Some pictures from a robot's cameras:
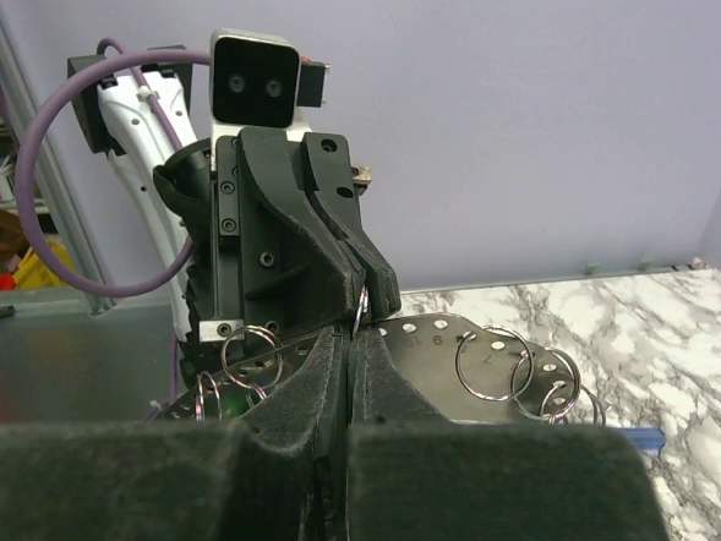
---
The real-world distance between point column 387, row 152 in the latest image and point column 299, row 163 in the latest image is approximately 519 millimeters.
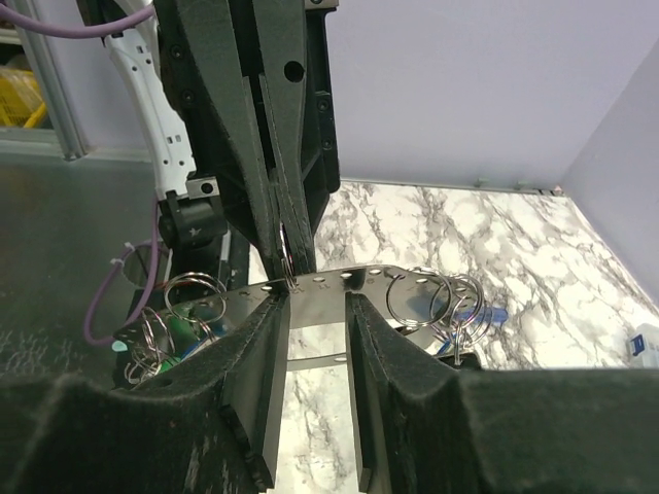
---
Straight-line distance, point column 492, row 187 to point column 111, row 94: 794 millimeters.
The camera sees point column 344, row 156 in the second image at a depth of 845 millimeters.
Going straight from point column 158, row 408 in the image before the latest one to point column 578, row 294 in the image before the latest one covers 634 millimeters.
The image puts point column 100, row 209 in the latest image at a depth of 662 millimeters.
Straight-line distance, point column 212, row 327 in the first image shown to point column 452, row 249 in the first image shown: 654 millimeters.
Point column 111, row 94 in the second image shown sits 697 millimeters from the camera.
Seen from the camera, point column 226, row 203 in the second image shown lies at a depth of 190 millimeters.
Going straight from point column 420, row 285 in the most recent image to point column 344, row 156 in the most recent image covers 726 millimeters.
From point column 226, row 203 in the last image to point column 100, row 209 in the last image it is 580 millimeters.
